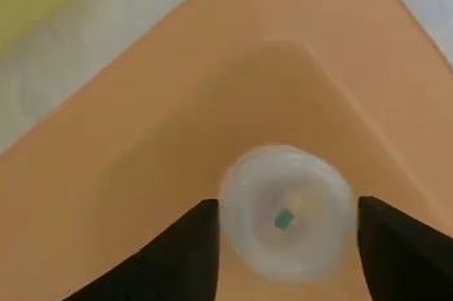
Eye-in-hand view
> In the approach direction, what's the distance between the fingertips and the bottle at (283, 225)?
3.7 centimetres.
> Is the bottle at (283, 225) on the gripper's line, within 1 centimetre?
No.
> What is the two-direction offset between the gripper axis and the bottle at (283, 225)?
0.2 centimetres left / 2.2 centimetres down.
